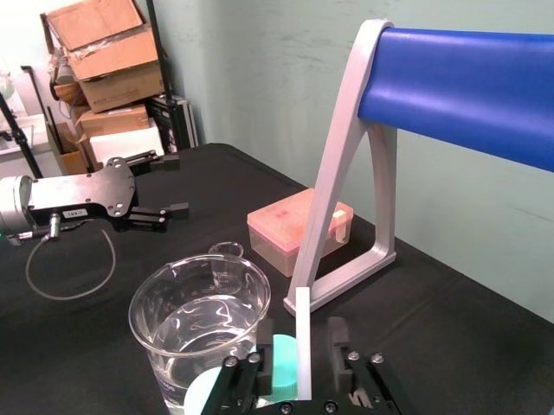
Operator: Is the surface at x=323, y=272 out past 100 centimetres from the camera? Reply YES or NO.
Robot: NO
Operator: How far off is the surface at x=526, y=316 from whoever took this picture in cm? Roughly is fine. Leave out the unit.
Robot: 35
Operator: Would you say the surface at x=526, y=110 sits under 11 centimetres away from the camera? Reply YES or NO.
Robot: NO
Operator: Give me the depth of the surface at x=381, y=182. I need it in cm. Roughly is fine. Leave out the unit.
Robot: 36
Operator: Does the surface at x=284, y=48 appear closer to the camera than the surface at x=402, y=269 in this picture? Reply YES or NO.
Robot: NO
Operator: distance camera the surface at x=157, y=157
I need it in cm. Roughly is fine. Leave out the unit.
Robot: 40
